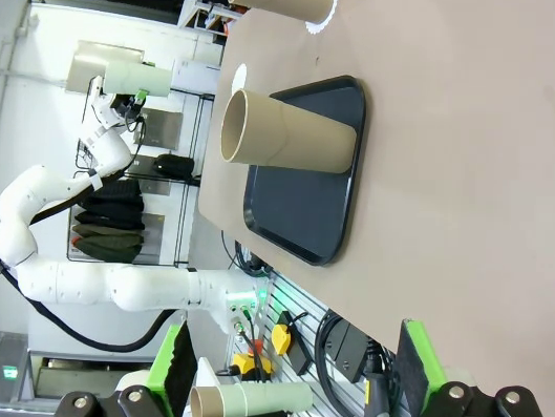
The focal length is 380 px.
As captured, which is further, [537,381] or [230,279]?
[230,279]

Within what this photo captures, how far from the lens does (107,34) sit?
363.9 cm

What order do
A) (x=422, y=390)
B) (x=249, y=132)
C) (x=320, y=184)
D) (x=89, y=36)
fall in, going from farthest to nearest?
(x=89, y=36), (x=320, y=184), (x=249, y=132), (x=422, y=390)

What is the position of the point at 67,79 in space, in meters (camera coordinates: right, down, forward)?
(-2.288, -1.423, 3.557)

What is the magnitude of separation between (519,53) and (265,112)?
0.265 m

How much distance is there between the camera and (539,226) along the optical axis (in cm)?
25.1

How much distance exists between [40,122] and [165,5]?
1915 millimetres

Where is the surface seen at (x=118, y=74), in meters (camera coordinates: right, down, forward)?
(-0.382, -0.324, 0.820)

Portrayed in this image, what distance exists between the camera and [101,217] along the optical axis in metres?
3.692

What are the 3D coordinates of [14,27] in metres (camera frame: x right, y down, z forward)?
(-2.809, -1.951, 3.035)

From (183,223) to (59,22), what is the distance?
9.151 feet

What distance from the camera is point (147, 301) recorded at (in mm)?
896

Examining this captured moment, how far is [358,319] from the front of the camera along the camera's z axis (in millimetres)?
438

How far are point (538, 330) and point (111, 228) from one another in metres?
4.003

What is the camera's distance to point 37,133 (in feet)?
11.560

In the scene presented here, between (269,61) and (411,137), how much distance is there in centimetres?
47.5

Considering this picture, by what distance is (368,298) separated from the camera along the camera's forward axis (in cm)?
42.5

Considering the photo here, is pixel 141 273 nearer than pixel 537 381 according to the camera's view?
No

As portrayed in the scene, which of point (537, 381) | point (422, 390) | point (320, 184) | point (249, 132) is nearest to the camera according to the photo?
point (422, 390)

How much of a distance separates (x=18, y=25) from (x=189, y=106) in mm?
2264

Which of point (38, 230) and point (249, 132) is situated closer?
point (249, 132)

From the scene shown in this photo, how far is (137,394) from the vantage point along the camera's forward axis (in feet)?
0.331

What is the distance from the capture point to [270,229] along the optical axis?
676 millimetres
